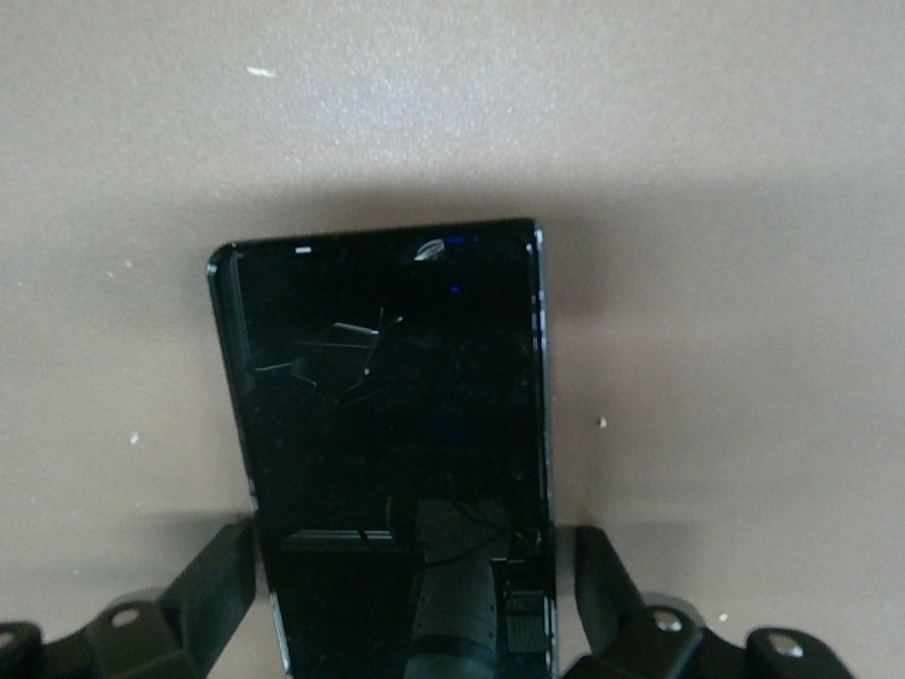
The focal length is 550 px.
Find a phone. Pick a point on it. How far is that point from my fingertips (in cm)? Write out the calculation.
Where the fingertips would meet: pixel (420, 541), depth ≈ 16.4 cm
Phone: pixel (385, 360), depth ≈ 11.4 cm
Ahead = object depth - fingertip depth = 11.4 - 16.4 = -5.0 cm
Right of the fingertips ≈ -0.4 cm
Down from the fingertips ≈ -5.6 cm
Straight-line distance = √(ahead² + right² + down²) = √((-5.0)² + (-0.4)² + (-5.6)²) = 7.5 cm
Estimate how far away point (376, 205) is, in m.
0.120
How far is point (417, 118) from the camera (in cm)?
11.5
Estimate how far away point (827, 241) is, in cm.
12.0
